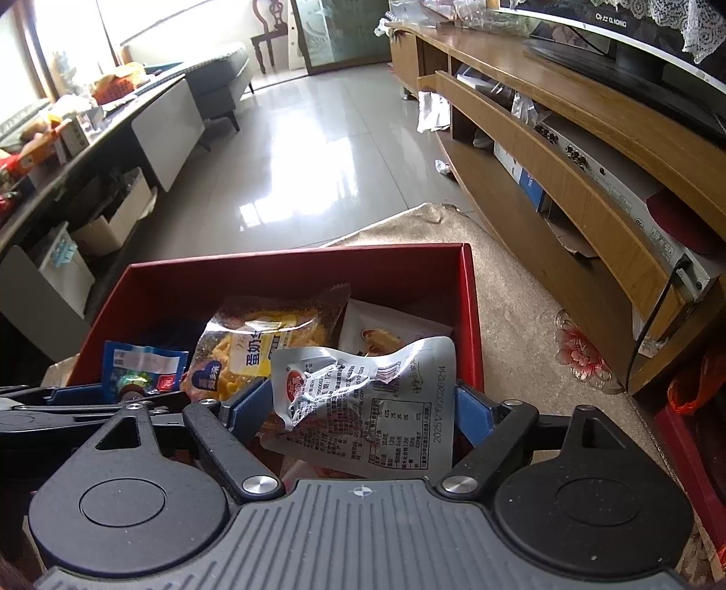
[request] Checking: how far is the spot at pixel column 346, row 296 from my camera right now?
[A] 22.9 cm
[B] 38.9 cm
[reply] A
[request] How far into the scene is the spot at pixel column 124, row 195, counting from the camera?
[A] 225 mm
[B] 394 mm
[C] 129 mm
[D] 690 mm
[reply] D
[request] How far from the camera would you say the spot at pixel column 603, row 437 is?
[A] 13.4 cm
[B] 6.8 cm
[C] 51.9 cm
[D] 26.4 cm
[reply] B
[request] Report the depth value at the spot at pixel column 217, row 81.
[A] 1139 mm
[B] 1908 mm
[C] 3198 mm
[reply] A
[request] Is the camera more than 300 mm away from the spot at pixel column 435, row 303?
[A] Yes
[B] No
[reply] B
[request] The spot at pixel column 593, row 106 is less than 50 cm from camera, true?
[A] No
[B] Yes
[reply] B
